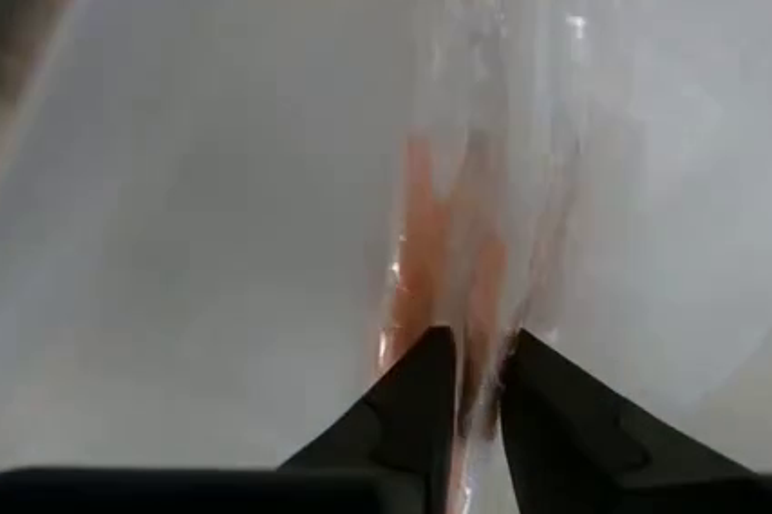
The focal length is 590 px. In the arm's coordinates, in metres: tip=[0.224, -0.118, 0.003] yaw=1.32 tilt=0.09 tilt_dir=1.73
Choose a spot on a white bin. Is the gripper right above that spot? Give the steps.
White bin: at (187, 194)
Spot straight below the gripper: (473, 335)
Error right in the picture ≈ -0.054 m
Error up in the picture ≈ 0.026 m
Picture right, in the arm's axes = (cos(yaw), sin(yaw)) = (cos(1.32), sin(1.32)) = (0.248, 0.969)
Picture up, in the arm's axes = (-sin(yaw), cos(yaw)) = (-0.969, 0.248)
Move = error right × picture right + error up × picture up = -0.054 × (0.248, 0.969) + 0.026 × (-0.969, 0.248) = (-0.039, -0.046) m
Target = tip + move = (0.224, -0.118) + (-0.039, -0.046) = (0.185, -0.164) m
Distance to move = √((-0.039)² + (-0.046)²) = 0.060 m
Lined up (within 0.02 m)? 0.060 ≥ 0.02, so no
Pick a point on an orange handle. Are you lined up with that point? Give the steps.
Orange handle: at (425, 232)
Spot straight below the gripper: (473, 335)
Error right in the picture ≈ -0.009 m
Error up in the picture ≈ 0.019 m
Picture right, in the arm's axes = (cos(yaw), sin(yaw)) = (cos(1.32), sin(1.32)) = (0.248, 0.969)
Picture up, in the arm's axes = (-sin(yaw), cos(yaw)) = (-0.969, 0.248)
Move = error right × picture right + error up × picture up = -0.009 × (0.248, 0.969) + 0.019 × (-0.969, 0.248) = (-0.021, -0.004) m
Target = tip + move = (0.224, -0.118) + (-0.021, -0.004) = (0.203, -0.122) m
Distance to move = √((-0.021)² + (-0.004)²) = 0.021 m
Lined up (within 0.02 m)? 0.021 ≥ 0.02, so no
